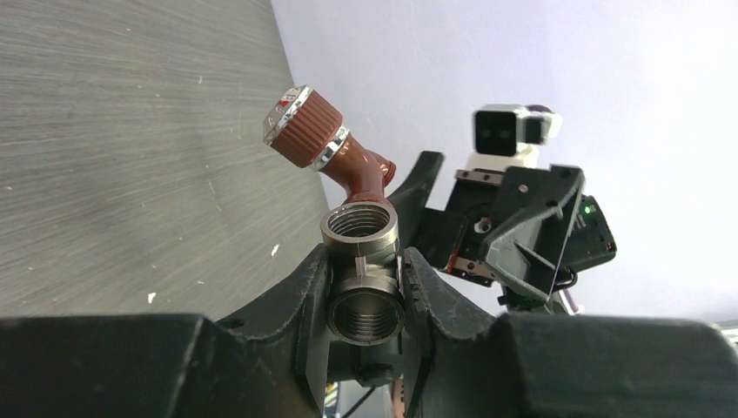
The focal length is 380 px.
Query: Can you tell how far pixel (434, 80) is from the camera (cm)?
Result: 73.9
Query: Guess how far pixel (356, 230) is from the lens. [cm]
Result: 14.2
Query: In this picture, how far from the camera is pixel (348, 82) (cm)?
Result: 76.5
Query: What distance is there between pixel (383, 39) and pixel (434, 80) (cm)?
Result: 12.8
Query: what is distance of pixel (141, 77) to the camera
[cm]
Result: 36.6
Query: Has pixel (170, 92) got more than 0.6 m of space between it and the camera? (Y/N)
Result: N
